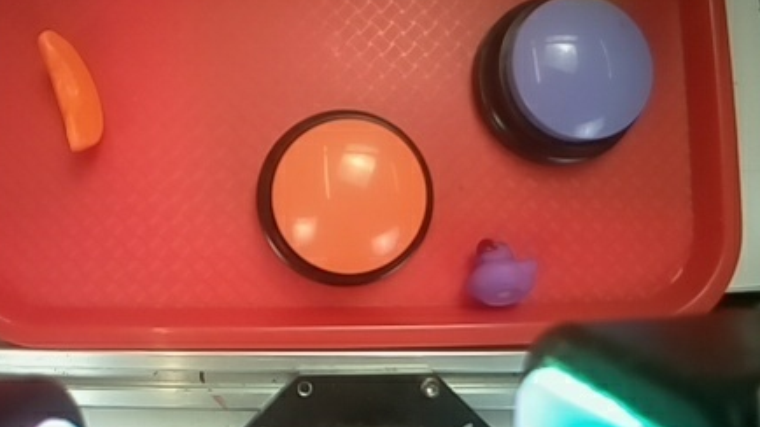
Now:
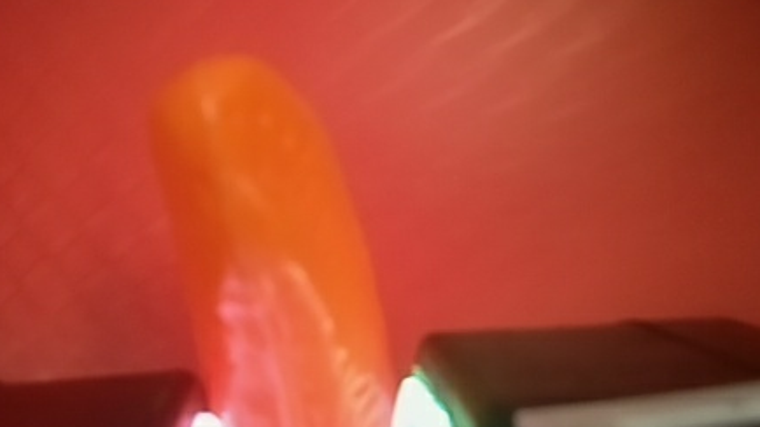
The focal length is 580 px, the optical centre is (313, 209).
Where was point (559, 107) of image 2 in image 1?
[229, 16]
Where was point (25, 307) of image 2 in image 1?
[50, 99]
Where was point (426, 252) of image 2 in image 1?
[186, 68]
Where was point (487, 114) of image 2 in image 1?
[204, 21]
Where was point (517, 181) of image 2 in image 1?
[216, 42]
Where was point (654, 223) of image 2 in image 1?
[268, 53]
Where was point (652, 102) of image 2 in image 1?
[263, 12]
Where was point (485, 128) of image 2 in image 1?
[204, 26]
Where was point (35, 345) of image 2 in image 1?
[54, 112]
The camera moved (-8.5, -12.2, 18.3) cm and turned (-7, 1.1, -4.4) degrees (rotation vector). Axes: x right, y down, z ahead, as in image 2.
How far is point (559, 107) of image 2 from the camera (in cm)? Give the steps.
Same point in image 1: (229, 16)
Lens distortion: small
Without the rotation = (229, 16) rotated by (7, -1.1, 4.4) degrees = (232, -74)
Parallax in x = 232 - 559 = -327 px
Pixels from centre = 232 - 313 = -81 px
Depth = (focal length · move right - pixels from centre · move ahead) / parallax = (580 · (-8.5) - (-81) · 18.3) / (-327) = (-4930 - (-1482.3)) / (-327) = -3447.7 / (-327) = 10.5 cm
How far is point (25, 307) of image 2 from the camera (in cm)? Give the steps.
Same point in image 1: (50, 99)
Lens distortion: small
Without the rotation = (50, 99) rotated by (7, -1.1, 4.4) degrees = (40, 1)
Parallax in y = 1 - 307 = -306 px
Pixels from centre = 1 - 209 = -208 px
Depth = (focal length · move down - pixels from centre · move ahead) / parallax = (580 · (-12.2) - (-208) · 18.3) / (-306) = (-7076 - (-3806.4)) / (-306) = -3269.6 / (-306) = 10.7 cm
